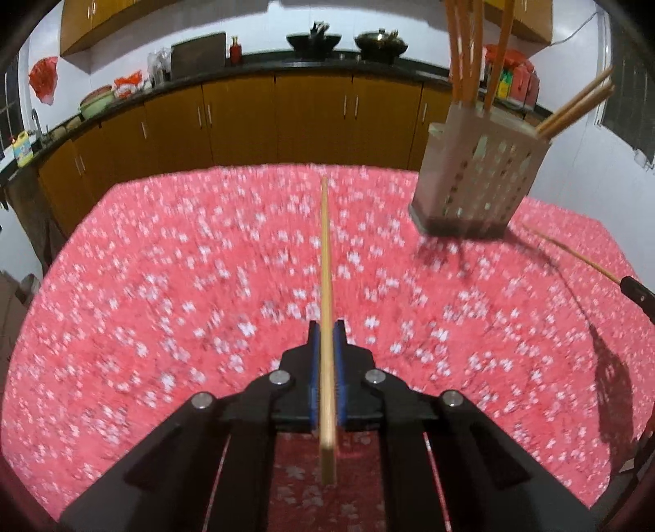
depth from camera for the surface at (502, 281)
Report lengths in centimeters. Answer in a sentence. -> Looking through the camera, the surface at (502, 281) is about 21.8 cm away.
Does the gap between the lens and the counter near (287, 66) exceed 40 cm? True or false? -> true
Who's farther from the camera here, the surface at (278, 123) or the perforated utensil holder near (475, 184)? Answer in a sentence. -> Checking the surface at (278, 123) against the perforated utensil holder near (475, 184), the farther from the camera turns out to be the surface at (278, 123).
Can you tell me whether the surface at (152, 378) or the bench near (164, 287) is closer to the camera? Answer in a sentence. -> Looking at the surface at (152, 378) and the bench near (164, 287), the camera sits closer to the surface at (152, 378).
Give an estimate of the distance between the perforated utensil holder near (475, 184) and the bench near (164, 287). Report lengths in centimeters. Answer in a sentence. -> The perforated utensil holder near (475, 184) and the bench near (164, 287) sit about 31.4 cm from each other.
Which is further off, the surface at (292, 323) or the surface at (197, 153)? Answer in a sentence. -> Looking at the surface at (292, 323) and the surface at (197, 153), the one further back is the surface at (197, 153).
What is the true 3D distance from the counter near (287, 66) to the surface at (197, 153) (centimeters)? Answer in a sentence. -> As the crow flies, the counter near (287, 66) to the surface at (197, 153) is 69.9 cm.
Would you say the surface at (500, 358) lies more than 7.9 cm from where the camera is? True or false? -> true
